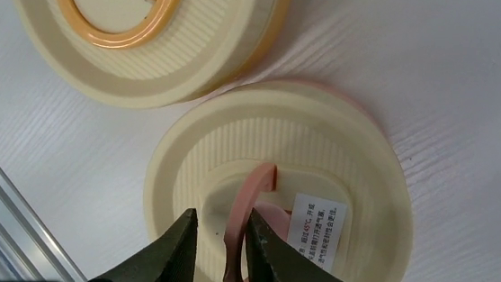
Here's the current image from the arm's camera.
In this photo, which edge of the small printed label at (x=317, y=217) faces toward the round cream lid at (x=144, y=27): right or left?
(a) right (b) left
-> (b)
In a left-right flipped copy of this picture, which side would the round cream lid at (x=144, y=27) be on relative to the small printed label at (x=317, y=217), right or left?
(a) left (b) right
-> (b)
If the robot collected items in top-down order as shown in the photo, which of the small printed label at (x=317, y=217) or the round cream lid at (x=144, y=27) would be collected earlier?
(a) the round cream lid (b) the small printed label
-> (a)
